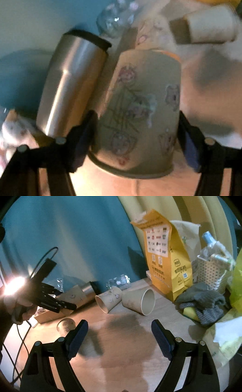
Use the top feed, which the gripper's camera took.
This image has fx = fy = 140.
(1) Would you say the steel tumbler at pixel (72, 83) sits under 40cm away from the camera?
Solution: yes
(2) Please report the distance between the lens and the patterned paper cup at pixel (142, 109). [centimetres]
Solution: 7.9cm
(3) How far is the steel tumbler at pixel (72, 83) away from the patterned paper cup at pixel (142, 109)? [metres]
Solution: 0.139m
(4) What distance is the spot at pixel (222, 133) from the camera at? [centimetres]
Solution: 18.1cm
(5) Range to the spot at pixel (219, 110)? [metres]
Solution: 0.189m
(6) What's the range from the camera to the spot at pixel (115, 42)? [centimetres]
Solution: 26.2cm
